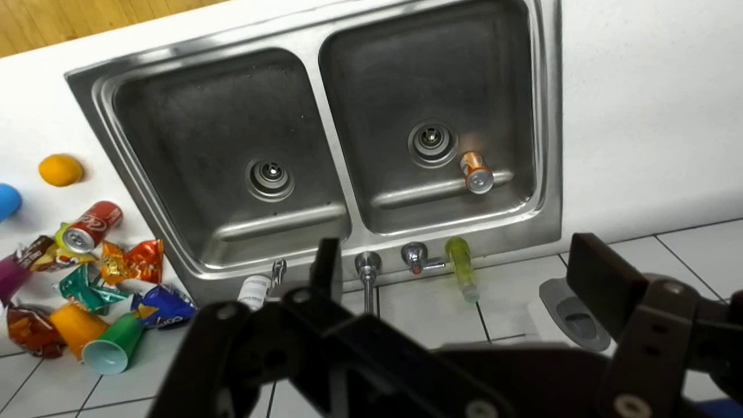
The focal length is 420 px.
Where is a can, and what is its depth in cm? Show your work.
Location: (89, 230)
Edges: (81, 216), (103, 238)
Span in pixels = √((103 − 81)² + (238 − 216)²) = 31 px
Real span ≈ 5.5 cm
Distance from the camera = focal length × real span ÷ span in pixels = 420 × 5.5 ÷ 31 = 74.5 cm
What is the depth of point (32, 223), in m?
0.861
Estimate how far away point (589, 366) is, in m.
0.088
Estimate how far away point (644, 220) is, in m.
0.896
